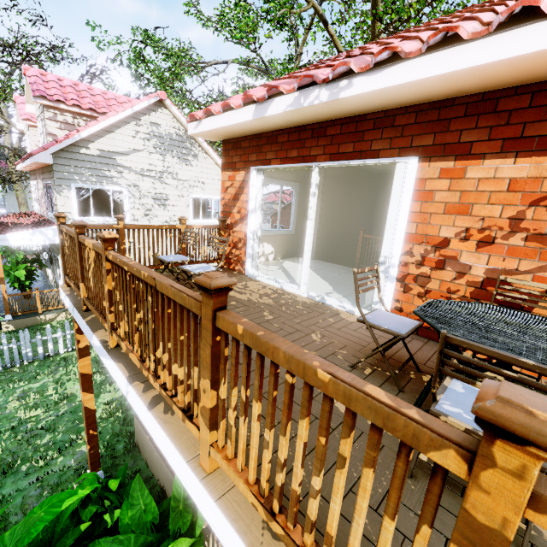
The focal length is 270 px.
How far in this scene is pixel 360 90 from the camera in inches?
117

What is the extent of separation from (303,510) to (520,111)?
3.67m

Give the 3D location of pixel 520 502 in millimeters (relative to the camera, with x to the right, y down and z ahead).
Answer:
(485, 449, 536)

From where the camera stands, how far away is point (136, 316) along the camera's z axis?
2.10 m

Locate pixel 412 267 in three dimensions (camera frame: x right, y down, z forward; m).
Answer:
(1.73, -0.08, 3.40)

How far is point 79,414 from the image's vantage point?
6609 millimetres

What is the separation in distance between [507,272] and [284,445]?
9.73 ft

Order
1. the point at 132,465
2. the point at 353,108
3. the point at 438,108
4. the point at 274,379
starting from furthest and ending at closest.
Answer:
the point at 132,465, the point at 353,108, the point at 438,108, the point at 274,379

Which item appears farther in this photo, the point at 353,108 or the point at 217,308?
the point at 353,108

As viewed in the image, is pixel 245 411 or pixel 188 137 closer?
pixel 245 411

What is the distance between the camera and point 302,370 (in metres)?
0.92

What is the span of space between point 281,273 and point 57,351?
319 inches

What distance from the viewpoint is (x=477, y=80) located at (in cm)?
252

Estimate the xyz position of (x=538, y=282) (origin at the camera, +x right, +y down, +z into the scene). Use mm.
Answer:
(2539, 86, 2617)

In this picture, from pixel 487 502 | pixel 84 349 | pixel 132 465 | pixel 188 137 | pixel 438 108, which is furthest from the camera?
pixel 188 137

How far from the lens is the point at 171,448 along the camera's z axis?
168 centimetres

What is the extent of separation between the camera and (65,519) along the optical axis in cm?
290

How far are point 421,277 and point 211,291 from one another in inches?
117

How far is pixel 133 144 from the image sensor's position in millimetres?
11688

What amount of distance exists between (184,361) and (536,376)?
3.35 m

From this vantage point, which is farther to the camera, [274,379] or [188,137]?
[188,137]

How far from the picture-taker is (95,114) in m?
10.8

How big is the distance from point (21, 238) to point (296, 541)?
510 inches
